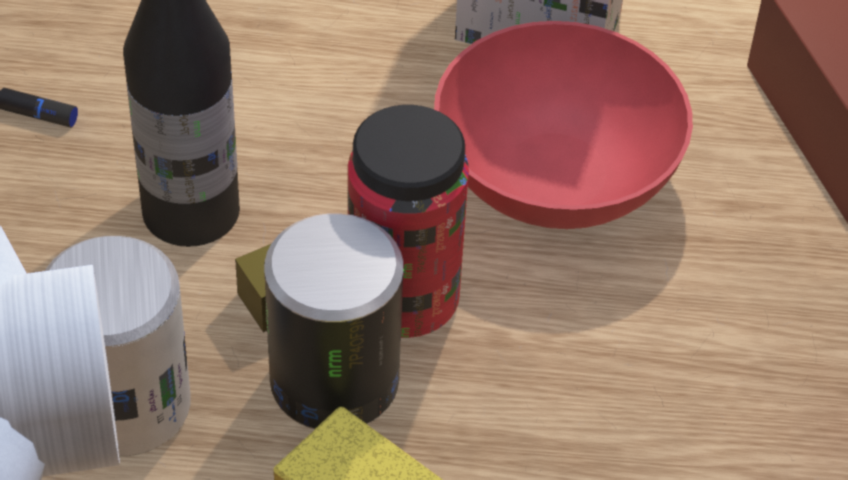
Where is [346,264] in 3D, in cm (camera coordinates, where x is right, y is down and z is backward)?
(-4.1, 1.3, -106.3)

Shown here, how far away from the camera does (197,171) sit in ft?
3.805

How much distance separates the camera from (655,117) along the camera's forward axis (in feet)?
4.104

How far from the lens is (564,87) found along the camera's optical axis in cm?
127.9

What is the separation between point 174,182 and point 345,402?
172 millimetres

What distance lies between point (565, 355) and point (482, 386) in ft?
0.178

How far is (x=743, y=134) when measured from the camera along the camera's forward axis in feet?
4.213

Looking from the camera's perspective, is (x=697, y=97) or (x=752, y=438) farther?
(x=697, y=97)

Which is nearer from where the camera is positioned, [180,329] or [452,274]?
[180,329]

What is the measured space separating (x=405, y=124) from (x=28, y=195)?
274mm

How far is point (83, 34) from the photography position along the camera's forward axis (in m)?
1.323

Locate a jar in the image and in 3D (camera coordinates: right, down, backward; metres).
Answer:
(415, 204), at (-0.005, -0.019, -1.078)

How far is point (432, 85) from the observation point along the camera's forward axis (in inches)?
51.31

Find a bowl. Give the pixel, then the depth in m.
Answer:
(566,122), 1.278 m

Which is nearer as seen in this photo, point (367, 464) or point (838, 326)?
point (367, 464)

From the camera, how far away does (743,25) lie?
1349 millimetres

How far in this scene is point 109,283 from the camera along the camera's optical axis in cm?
105.0

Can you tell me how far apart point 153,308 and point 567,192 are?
31.3 cm

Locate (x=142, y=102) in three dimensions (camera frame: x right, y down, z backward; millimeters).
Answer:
(-158, -77, -1122)
